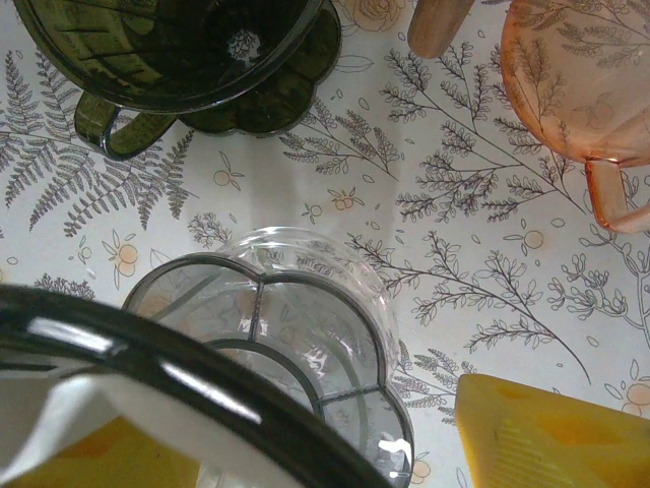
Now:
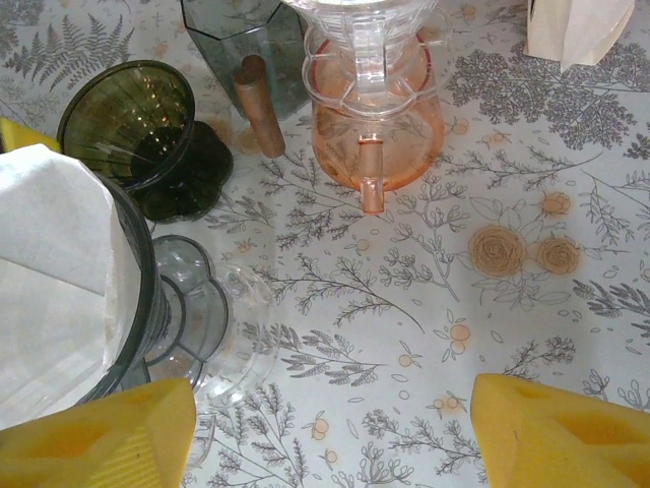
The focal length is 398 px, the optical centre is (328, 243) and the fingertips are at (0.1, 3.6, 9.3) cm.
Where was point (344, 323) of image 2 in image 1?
[480, 349]
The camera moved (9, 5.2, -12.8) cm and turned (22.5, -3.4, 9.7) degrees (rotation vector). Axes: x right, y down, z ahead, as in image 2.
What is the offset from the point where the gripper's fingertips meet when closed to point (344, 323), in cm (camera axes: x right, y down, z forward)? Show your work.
Same point in image 1: (480, 349)
Lens distortion: small
Corrected for the turn = (480, 349) rotated by (-22.5, 3.4, -9.7) degrees = (577, 514)
Shift in x = 577 - 344 = 233 px
Pixels from centre = 577 - 328 = 249 px
Depth = (focal length × move right - pixels from centre × move ahead) / shift = (398 × 9 - 249 × (-12.8)) / 233 = (3582 - (-3187.2)) / 233 = 6769.2 / 233 = 29.1 cm
Right of the camera = (x - centre x) × depth / focal length = (344 - 328) × 29.1 / 398 = 1.2 cm
Down from the camera = (y - centre y) × depth / focal length = (323 - 243) × 29.1 / 398 = 5.8 cm
Offset = (right, down, depth) - fingertips = (1.2, 5.8, 29.1) - (0.1, 3.6, 9.3) = (1.1, 2.2, 19.8) cm
Between the fingers? no
